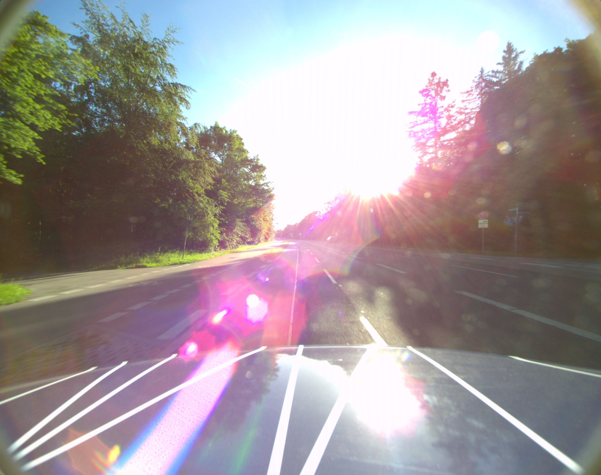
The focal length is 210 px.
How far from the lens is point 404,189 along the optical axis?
3274 cm

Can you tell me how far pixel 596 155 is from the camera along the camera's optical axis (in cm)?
1666

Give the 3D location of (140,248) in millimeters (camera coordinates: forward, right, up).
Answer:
(15649, -11963, -677)

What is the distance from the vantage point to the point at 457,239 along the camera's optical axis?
69.8ft

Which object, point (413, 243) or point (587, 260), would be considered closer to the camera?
point (587, 260)

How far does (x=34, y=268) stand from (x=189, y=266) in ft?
30.7

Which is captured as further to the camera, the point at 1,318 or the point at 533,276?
the point at 533,276

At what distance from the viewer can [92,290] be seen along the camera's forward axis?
7.11 meters

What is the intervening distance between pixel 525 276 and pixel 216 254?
794 inches

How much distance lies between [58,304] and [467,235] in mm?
26638

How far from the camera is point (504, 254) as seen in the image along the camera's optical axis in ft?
51.2

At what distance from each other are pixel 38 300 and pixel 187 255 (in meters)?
10.9

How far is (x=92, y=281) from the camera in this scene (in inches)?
339

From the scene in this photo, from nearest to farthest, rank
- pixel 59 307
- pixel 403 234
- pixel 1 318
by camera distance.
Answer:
pixel 1 318 < pixel 59 307 < pixel 403 234

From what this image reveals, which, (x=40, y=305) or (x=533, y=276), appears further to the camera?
(x=533, y=276)

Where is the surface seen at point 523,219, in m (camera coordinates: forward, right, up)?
(16.42, 17.23, 1.60)

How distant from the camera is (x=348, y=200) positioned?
189 ft

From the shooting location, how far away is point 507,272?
28.3ft

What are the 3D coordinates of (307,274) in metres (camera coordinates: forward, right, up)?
(9.46, 0.24, -1.57)

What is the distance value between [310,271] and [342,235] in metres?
60.7

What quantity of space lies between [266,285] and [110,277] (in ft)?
23.9

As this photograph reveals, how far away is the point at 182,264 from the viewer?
42.8ft

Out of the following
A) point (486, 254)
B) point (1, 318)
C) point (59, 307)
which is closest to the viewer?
point (1, 318)
